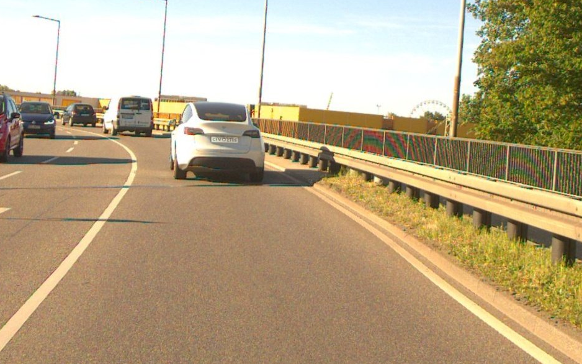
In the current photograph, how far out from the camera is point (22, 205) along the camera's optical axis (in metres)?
15.3

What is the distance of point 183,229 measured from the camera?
12.7 metres

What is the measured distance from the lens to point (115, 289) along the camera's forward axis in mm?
8456

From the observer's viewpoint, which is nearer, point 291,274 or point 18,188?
point 291,274

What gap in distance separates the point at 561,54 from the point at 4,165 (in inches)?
516

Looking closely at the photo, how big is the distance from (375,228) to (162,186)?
7165 millimetres

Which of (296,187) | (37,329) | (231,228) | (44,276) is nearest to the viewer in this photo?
(37,329)

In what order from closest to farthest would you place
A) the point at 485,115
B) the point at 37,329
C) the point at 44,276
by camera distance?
1. the point at 37,329
2. the point at 44,276
3. the point at 485,115

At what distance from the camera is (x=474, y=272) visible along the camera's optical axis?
9.21 meters

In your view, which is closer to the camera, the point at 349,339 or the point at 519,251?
the point at 349,339

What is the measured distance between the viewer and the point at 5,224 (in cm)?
1263

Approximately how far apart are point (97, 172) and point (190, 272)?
13577mm

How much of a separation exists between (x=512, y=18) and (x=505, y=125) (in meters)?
4.12

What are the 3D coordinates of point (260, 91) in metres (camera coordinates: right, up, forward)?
(-1.47, 4.24, 48.86)

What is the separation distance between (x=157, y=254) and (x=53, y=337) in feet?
12.2

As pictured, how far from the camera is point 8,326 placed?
7.03 meters

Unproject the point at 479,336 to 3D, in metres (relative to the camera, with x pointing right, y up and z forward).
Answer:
(1.31, -1.02, 7.18)

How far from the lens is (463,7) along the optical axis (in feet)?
80.2

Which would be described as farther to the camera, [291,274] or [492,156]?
[492,156]

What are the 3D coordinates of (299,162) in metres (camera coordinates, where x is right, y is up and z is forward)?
(0.23, 0.51, 27.78)

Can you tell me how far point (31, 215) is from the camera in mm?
13728

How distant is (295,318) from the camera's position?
747 centimetres

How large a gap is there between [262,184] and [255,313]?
515 inches
